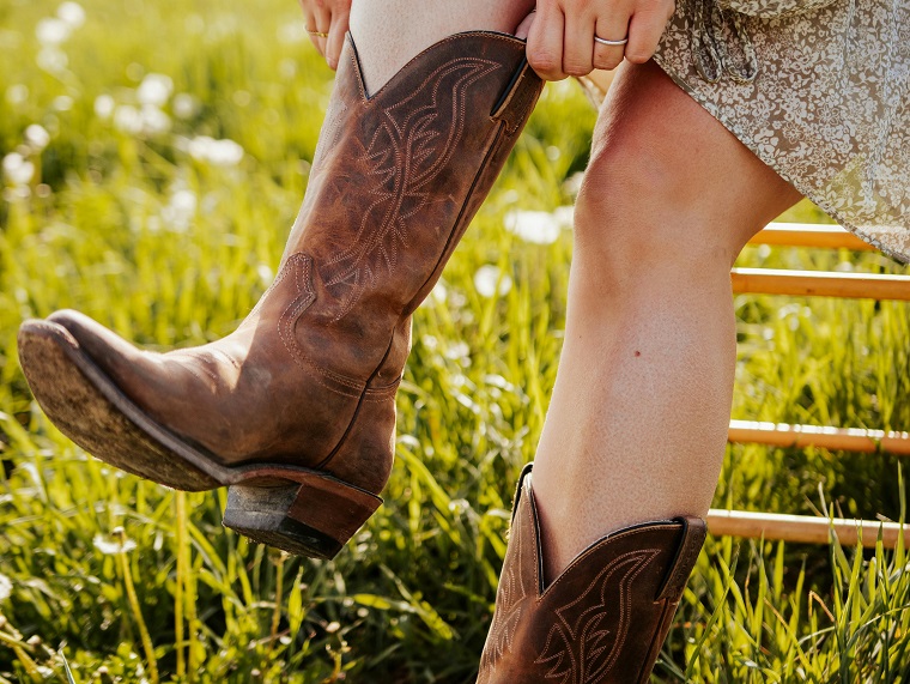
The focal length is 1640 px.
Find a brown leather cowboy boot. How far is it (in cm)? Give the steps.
Location: (310, 315)
Edge pixels: (167, 484), (522, 42)
Apparent span = √((522 − 167)² + (484 − 42)²) = 567 px
True span ≈ 41.5 cm
Distance = focal length × true span / apparent span = 1640 × 41.5 / 567 = 120.0 cm
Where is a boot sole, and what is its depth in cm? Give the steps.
Location: (184, 465)
Edge pixels: (19, 357), (346, 540)
Apparent span = √((346 − 19)² + (540 − 357)²) = 375 px
True span ≈ 25.5 cm
Distance = focal length × true span / apparent span = 1640 × 25.5 / 375 = 111.5 cm
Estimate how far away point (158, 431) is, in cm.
109.6
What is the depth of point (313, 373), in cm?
119.2
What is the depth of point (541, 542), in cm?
117.4
